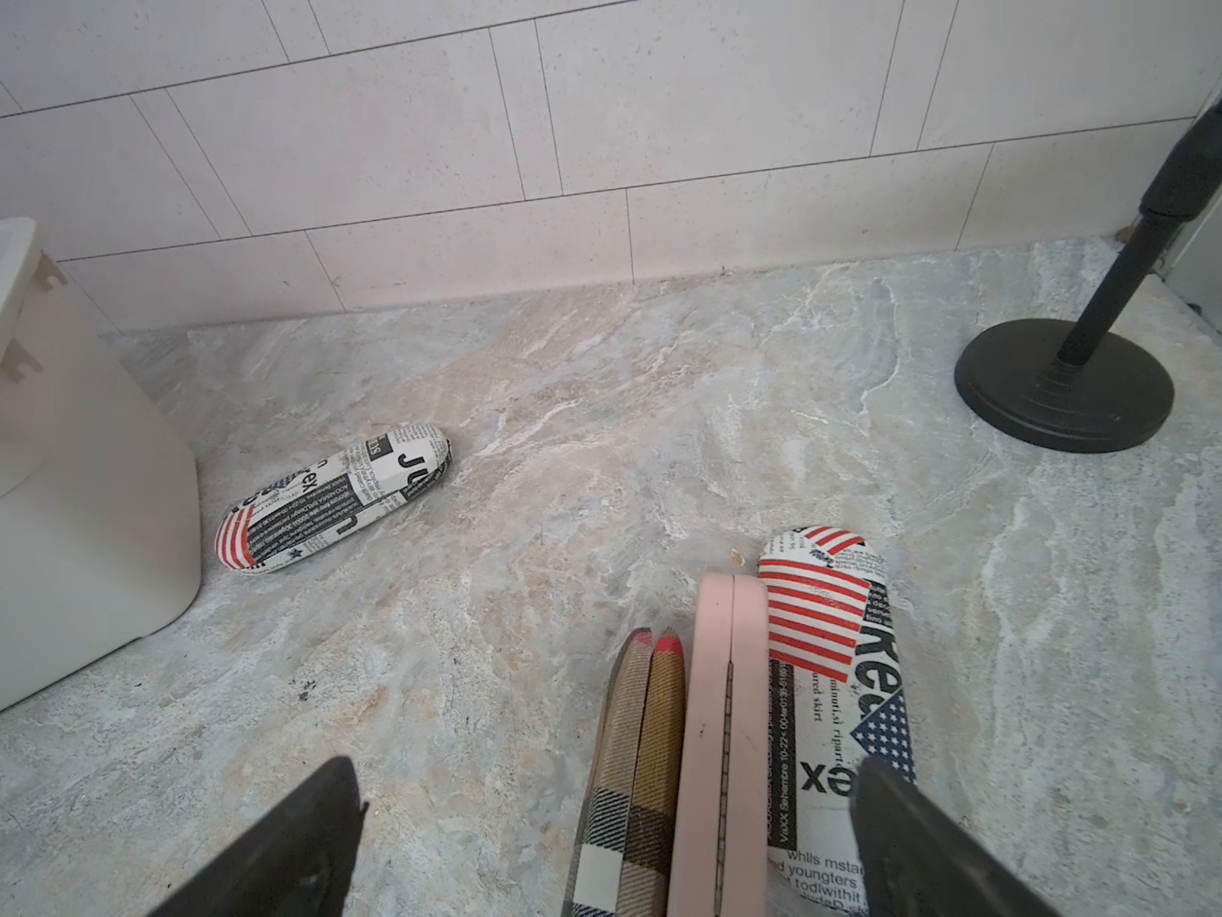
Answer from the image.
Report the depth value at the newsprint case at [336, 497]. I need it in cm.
The depth is 34.3 cm.
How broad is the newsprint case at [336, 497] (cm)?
5.4 cm wide.
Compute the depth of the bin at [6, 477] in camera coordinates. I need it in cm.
It's about 23.7 cm away.
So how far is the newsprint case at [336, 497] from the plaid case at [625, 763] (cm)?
Just about 25.2 cm.
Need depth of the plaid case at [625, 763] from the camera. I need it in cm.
It's roughly 19.7 cm from the lens.
